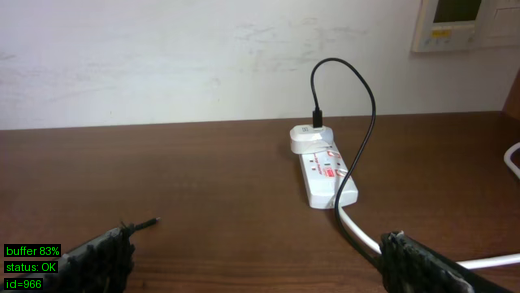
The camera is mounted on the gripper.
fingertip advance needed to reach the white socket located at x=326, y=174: 25.3 centimeters
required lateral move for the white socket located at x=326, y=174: right
